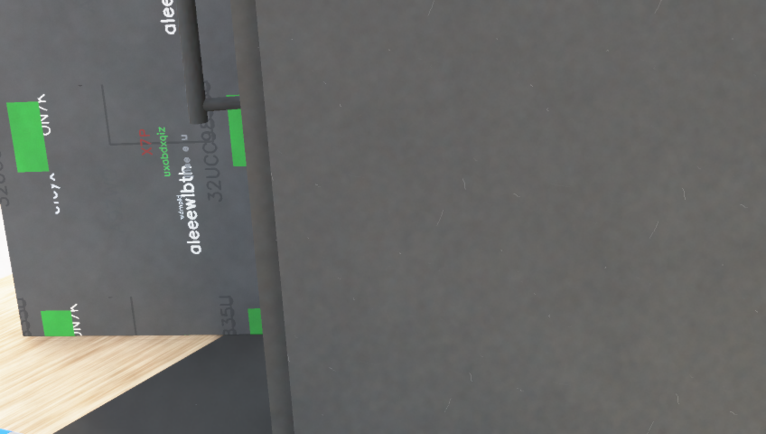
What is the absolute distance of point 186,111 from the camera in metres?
0.779

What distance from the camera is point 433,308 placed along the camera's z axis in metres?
0.504

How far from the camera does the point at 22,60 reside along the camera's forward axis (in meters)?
0.780

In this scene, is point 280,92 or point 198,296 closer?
point 280,92

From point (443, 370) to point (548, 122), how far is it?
0.433 ft

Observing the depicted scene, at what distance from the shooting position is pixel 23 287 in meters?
0.837

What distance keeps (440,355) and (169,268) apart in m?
0.363

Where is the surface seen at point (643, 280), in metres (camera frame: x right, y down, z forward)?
(0.112, 0.027, 0.465)

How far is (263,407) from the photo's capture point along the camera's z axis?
716 millimetres

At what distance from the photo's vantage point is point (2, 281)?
0.979 meters

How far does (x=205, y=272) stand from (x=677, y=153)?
1.503ft

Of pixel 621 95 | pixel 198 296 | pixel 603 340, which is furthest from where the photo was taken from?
pixel 198 296

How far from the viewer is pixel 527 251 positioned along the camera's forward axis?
0.479 meters

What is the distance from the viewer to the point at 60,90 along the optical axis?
30.88 inches

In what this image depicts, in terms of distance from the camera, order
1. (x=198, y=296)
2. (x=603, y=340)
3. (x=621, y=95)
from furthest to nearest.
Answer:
1. (x=198, y=296)
2. (x=603, y=340)
3. (x=621, y=95)

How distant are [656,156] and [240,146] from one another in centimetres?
40.1

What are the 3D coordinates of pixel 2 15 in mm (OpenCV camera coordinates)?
(-272, -144, 771)

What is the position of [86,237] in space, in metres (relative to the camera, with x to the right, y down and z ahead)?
(-0.225, 0.015, 0.819)

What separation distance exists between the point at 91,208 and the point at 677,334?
49.1 centimetres

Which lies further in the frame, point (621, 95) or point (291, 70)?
point (291, 70)

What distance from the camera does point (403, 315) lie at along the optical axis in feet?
1.675
